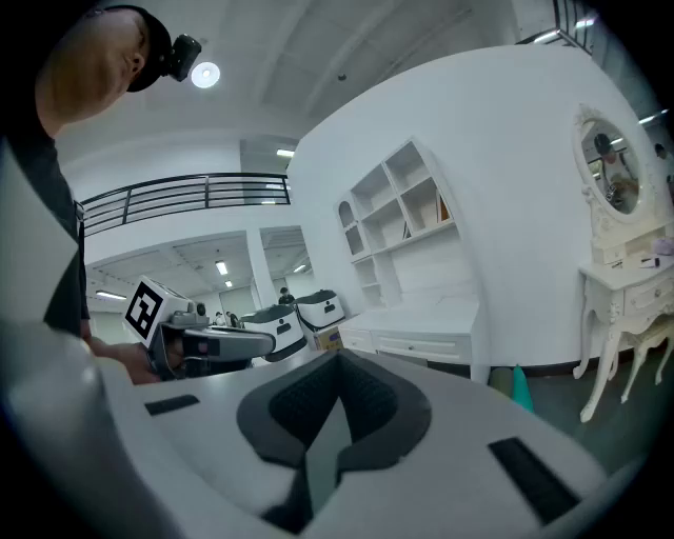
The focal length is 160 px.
<question>Camera-to-spot at pixel (335, 160) range (meters)? Roughly is fine.</question>
<answer>The spot at pixel (335, 160) appears at a camera distance of 1.82 metres.</answer>
<question>Looking from the camera, how much further away is the spot at pixel (389, 304) than the spot at pixel (452, 295) (meters)? Roughly is fine.</question>
<answer>From the camera, the spot at pixel (389, 304) is more distant than the spot at pixel (452, 295) by 0.26 metres.</answer>
<question>What is the direct line distance between the spot at pixel (389, 304) and the spot at pixel (405, 200) (meters)? Roughly is fine.</question>
<answer>The real-world distance between the spot at pixel (389, 304) and the spot at pixel (405, 200) is approximately 0.86 metres.</answer>
<question>What's the distance between the spot at pixel (448, 273) and the spot at pixel (457, 208) (meters)? Roughly is fine.</question>
<answer>A string stretched from the spot at pixel (448, 273) to the spot at pixel (457, 208) would measure 0.49 metres.</answer>
<question>How far back from the lens is the spot at pixel (405, 200) (meters)? Roughly is fine.</question>
<answer>The distance between the camera and the spot at pixel (405, 200) comes out to 1.07 metres.</answer>
<question>distance from camera to the spot at pixel (457, 208) (meters)? Roughly is fine.</question>
<answer>The depth of the spot at pixel (457, 208) is 0.88 metres.</answer>
<question>How far is the spot at pixel (434, 298) from where the picture was taken (meters)? Roughly is fine.</question>
<answer>The picture puts the spot at pixel (434, 298) at a depth of 1.19 metres.</answer>
